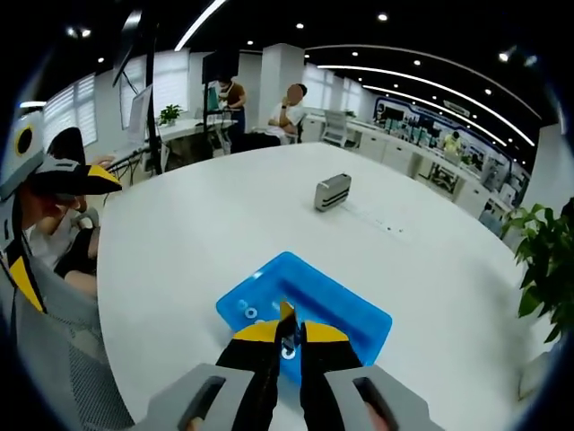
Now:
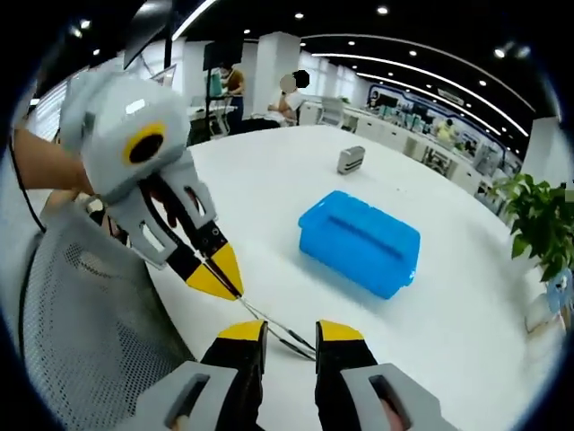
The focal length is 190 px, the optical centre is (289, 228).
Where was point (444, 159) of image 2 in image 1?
[451, 174]
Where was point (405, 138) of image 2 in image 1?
[411, 154]
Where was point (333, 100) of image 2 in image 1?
[336, 113]
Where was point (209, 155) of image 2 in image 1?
[180, 185]
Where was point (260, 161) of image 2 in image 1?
[228, 194]
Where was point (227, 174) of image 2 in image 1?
[187, 213]
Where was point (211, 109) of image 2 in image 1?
[209, 123]
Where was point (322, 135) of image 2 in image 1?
[312, 156]
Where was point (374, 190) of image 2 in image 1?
[357, 233]
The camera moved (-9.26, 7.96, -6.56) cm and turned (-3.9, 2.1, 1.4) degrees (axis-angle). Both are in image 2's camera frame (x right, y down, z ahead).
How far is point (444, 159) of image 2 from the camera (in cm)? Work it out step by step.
In image 1: (451, 174)
Lens distortion: too large to triangulate
Estimated depth: about 304.4 cm
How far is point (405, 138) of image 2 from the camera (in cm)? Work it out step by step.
In image 1: (411, 154)
Lens distortion: too large to triangulate
Estimated depth: about 187.0 cm
